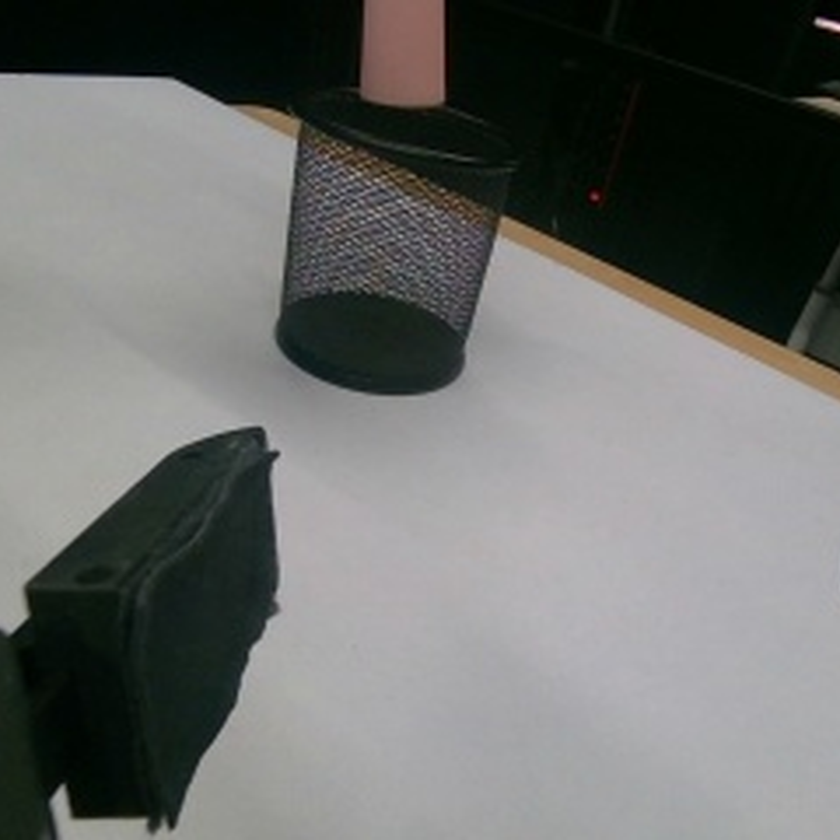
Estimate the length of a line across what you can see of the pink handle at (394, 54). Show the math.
Physical span ≈ 2.7 cm
Opposite edges: (362, 54), (442, 54)
Span in the image = 442 − 362 = 80 px
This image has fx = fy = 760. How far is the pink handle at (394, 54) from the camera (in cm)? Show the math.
Distance = focal length × physical span / span in the image = 760 × 2.7 / 80 = 25.6 cm
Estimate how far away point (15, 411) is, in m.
0.24
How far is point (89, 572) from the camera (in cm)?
6.4
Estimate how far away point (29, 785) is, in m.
0.05
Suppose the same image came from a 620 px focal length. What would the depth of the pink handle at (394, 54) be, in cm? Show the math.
Distance = focal length × physical span / span in the image = 620 × 2.7 / 80 = 20.9 cm
